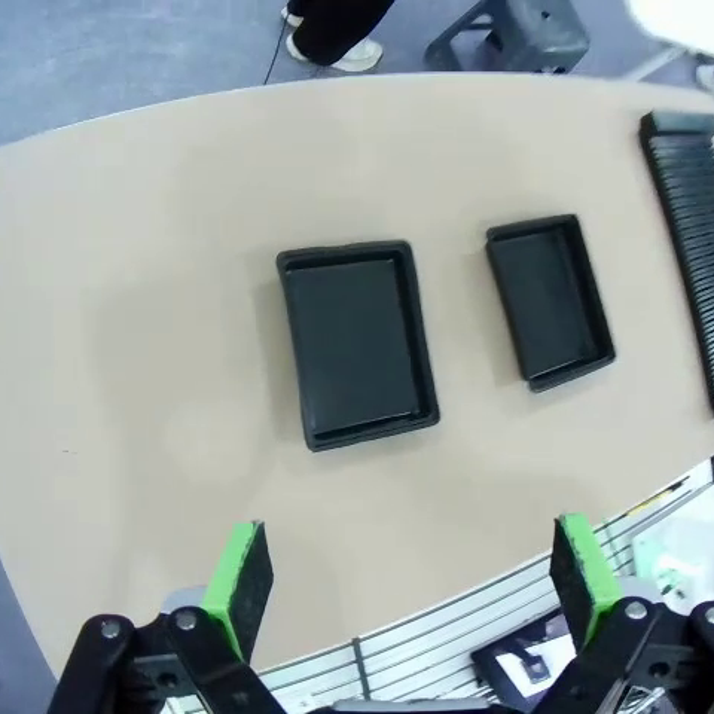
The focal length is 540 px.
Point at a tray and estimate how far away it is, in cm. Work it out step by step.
Pixel: (353, 298)
Edge pixels: (343, 247), (373, 438)
Size in pixels = √((373 - 343)² + (438 - 247)²) = 193 px
Real size ≈ 18.8 cm
Distance = focal length · real size / size in pixels = 540 · 18.8 / 193 = 52.6 cm
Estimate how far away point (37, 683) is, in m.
1.041
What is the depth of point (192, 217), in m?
0.484
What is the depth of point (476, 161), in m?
0.601
